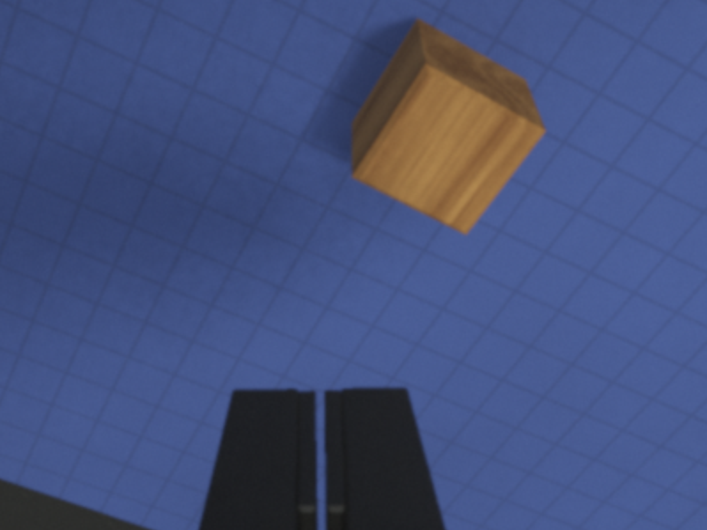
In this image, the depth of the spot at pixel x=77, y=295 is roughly 250 millimeters.
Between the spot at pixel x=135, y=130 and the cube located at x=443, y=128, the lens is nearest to the cube located at x=443, y=128.
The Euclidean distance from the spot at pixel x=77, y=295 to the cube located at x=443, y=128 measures 119 millimeters.
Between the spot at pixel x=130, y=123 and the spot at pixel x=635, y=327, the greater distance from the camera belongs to the spot at pixel x=635, y=327.
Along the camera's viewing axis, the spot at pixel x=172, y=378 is 267 millimeters out.
